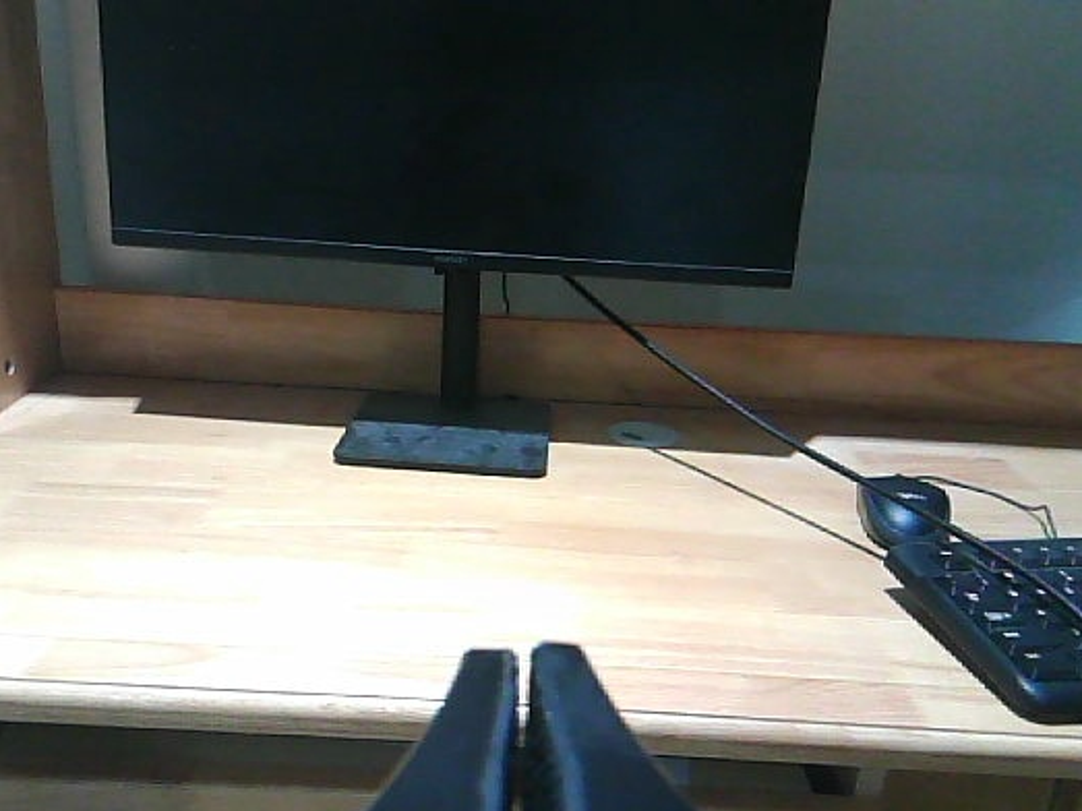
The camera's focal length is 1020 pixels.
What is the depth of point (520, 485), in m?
0.791
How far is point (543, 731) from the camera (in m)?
0.097
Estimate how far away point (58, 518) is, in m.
0.684
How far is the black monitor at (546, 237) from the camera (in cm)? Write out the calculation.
Real size: about 52.9 cm
Edge pixels: (112, 237), (797, 237)
Apparent size = 797 - 112 = 685 px
Depth = focal length * real size / apparent size = 1020 * 52.9 / 685 = 78.8 cm
